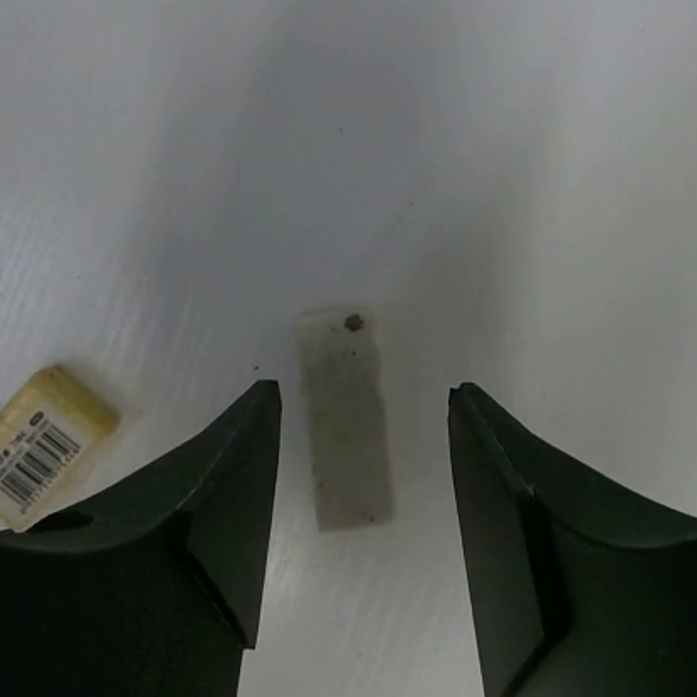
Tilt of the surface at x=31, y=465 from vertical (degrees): 88°
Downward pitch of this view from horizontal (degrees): 81°
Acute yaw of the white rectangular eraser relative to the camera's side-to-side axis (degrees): 84°
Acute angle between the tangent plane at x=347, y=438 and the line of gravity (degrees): 88°
